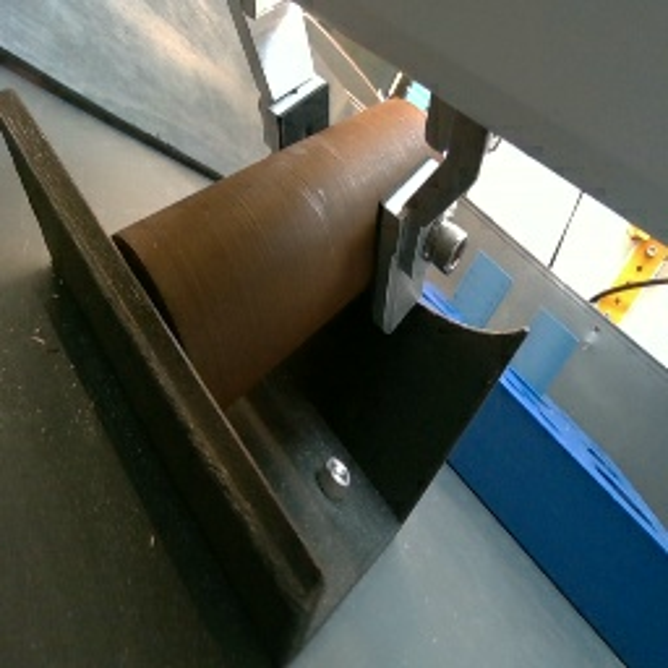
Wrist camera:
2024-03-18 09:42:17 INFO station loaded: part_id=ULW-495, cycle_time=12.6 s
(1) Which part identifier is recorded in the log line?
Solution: The part identifier is ULW-495.
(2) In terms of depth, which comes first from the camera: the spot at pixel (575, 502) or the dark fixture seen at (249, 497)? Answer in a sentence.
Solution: In the comparison between the spot at pixel (575, 502) and the dark fixture seen at (249, 497), the closer to the camera is the dark fixture seen at (249, 497).
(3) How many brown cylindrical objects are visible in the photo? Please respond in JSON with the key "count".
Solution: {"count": 1}
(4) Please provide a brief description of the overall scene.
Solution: A brown cylindrical object is positioned at a dark holder with upright end plates, with metal gripper fingers on either side of it. The holder stands on a grey surface and has a bolt in its base. A blue object with openings in its top lies to the right, and a yellow-orange part is visible in the background.
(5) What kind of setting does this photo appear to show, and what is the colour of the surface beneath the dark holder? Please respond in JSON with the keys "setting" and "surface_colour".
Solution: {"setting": "workshop or laboratory", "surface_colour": "grey"}
